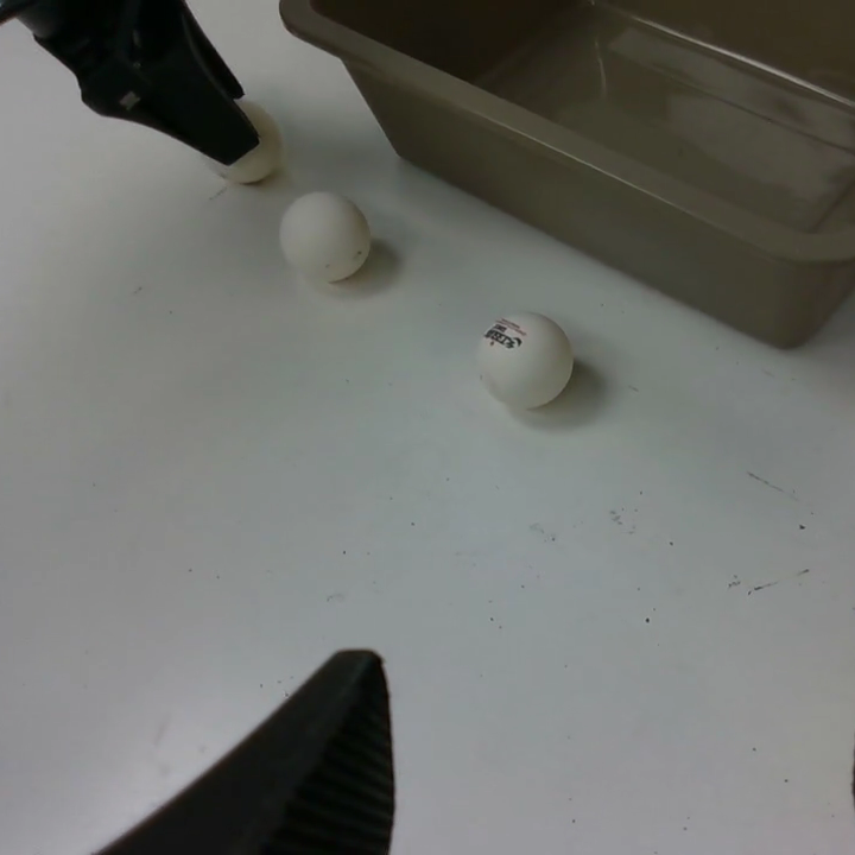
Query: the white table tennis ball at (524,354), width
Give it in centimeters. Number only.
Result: 3.8
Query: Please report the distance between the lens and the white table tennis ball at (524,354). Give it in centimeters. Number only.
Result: 43.1
